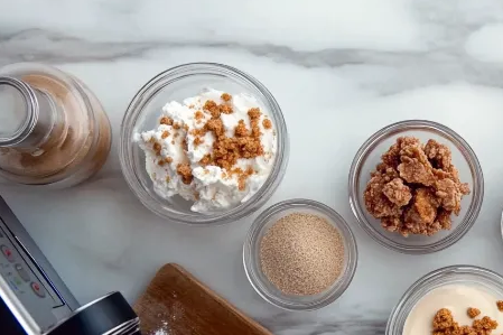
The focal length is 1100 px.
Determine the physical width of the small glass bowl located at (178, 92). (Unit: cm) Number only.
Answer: 10.1
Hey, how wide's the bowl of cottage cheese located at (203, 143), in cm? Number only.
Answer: 9.7
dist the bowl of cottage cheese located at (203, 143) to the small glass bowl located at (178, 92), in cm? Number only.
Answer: 6.6
